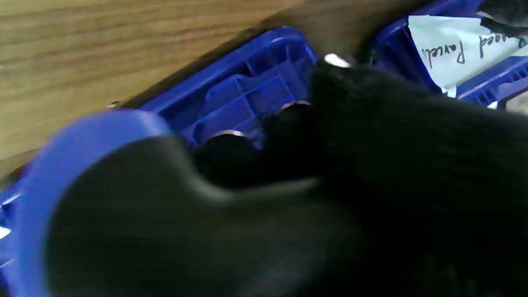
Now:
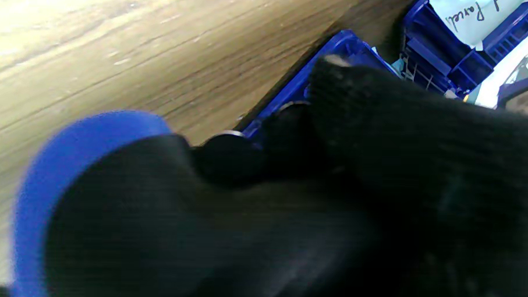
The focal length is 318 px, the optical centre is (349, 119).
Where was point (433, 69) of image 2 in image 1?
hidden
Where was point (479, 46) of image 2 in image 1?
[452, 92]
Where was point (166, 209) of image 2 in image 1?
on the gripper
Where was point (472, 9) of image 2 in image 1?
[454, 48]
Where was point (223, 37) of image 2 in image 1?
out of view
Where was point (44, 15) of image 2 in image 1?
out of view
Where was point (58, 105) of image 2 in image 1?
out of view
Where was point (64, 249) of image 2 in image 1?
on the gripper
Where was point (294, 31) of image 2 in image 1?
[207, 5]
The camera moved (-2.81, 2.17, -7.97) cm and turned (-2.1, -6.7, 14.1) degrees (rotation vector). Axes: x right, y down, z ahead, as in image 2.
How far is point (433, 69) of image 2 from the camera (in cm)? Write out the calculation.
In image 1: hidden, so can't triangulate
Depth: about 41.2 cm
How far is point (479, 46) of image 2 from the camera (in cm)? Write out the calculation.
In image 1: (452, 92)
Lens distortion: small
Without the rotation = (452, 92) rotated by (2.1, 6.7, -14.1) degrees = (483, 49)
Shift in x = 483 - 479 = 4 px, too small to triangulate
Depth: about 39.8 cm
